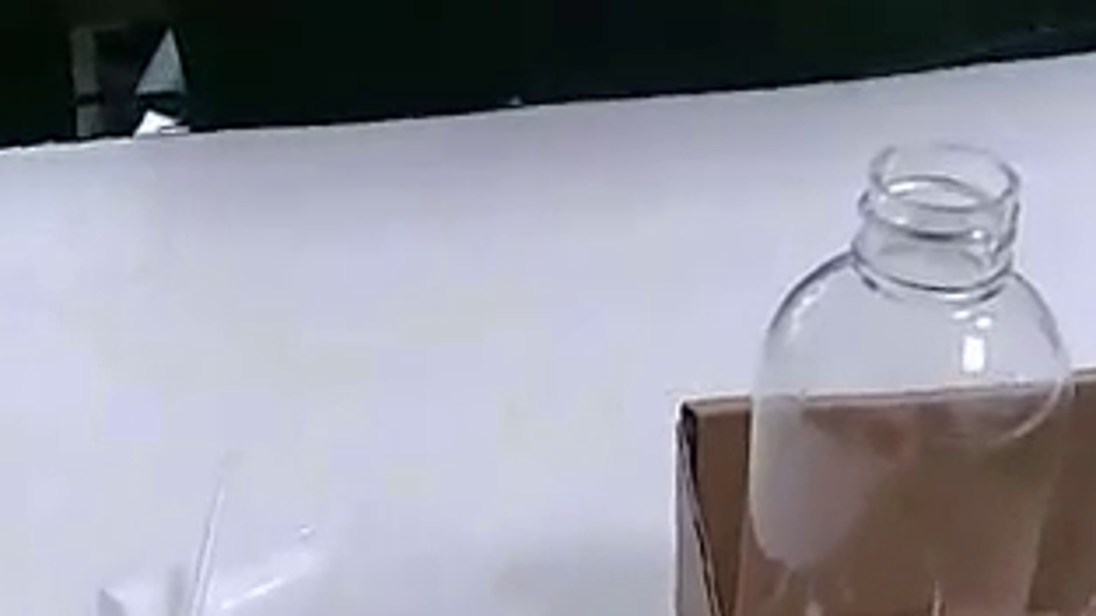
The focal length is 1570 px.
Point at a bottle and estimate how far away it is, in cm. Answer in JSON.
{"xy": [912, 393], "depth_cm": 21.1}
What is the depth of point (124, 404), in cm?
37.3
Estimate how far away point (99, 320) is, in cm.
40.3
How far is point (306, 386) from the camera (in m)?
0.37
